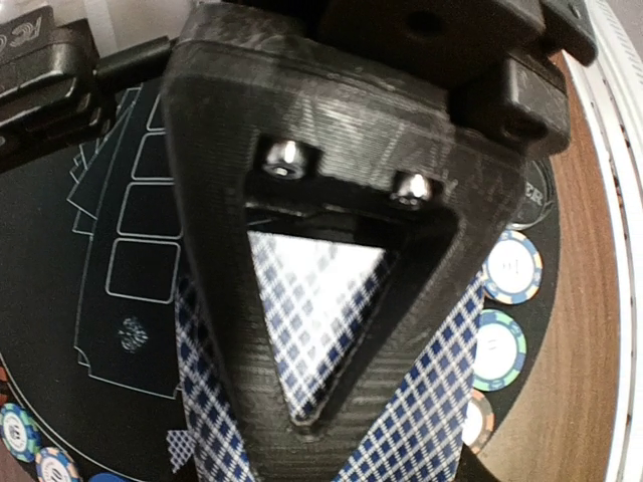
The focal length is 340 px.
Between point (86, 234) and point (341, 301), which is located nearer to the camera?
point (341, 301)

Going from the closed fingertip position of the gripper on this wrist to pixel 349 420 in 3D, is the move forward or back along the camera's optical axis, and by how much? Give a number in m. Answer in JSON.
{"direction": "back", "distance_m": 0.034}

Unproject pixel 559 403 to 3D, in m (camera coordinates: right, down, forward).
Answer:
(0.131, 0.087, 0.151)

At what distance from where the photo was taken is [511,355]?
150 millimetres

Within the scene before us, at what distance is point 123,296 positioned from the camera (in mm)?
164

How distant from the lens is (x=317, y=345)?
62 millimetres

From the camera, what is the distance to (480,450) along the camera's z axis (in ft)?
0.456

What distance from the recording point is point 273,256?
60mm

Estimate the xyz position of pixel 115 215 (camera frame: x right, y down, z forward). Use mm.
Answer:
(-131, -22, 176)

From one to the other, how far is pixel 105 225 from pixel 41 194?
3.04 inches

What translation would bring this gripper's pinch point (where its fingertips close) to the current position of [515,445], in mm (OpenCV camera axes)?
(101, 54, 53)

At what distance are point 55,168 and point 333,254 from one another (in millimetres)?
243

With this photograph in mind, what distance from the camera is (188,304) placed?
0.190 ft

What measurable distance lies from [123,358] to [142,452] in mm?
54

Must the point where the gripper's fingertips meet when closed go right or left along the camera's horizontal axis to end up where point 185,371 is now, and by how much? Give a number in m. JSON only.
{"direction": "left", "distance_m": 0.029}

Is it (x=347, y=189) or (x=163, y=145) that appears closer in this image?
(x=347, y=189)

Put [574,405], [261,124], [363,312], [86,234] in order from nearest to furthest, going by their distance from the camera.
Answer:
[261,124], [363,312], [574,405], [86,234]

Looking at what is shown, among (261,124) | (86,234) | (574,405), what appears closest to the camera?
(261,124)

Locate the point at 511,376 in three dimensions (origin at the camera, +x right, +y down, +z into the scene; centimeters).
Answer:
(9.2, 6.3, 14.7)

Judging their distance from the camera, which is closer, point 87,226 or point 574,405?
point 574,405

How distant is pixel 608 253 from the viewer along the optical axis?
171mm

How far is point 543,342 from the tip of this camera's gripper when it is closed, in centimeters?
13.5

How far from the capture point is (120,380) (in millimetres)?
153

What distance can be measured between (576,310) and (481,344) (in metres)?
0.074

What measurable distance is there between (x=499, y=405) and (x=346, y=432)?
13.0 centimetres

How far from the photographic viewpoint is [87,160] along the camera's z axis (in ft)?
0.610

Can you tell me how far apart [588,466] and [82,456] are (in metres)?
0.311
